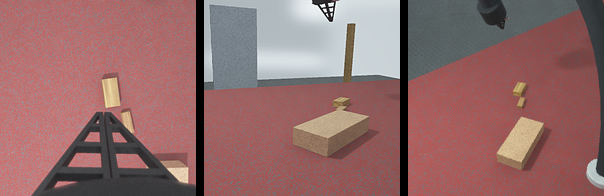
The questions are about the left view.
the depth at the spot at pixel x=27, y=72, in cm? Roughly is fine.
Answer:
35 centimeters.
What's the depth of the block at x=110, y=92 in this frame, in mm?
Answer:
346 millimeters.
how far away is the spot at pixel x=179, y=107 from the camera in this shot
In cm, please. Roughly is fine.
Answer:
38 centimeters.
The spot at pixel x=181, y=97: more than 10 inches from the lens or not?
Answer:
Yes.
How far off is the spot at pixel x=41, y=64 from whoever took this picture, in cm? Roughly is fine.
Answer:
35 centimeters.
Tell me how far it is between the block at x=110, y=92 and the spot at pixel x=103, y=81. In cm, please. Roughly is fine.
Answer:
3 centimeters.
